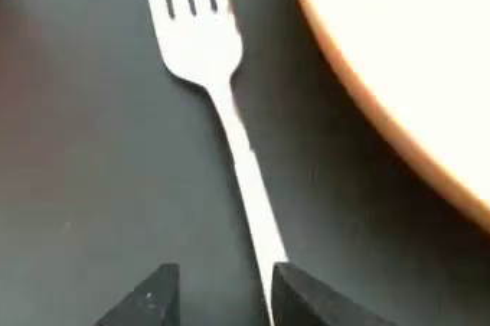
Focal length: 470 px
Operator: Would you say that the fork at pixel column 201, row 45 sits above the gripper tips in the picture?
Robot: Yes.
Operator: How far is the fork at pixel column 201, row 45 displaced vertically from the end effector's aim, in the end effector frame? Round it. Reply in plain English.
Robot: Moving 2in up aligns it.
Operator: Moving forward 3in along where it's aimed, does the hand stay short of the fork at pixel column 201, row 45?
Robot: No.
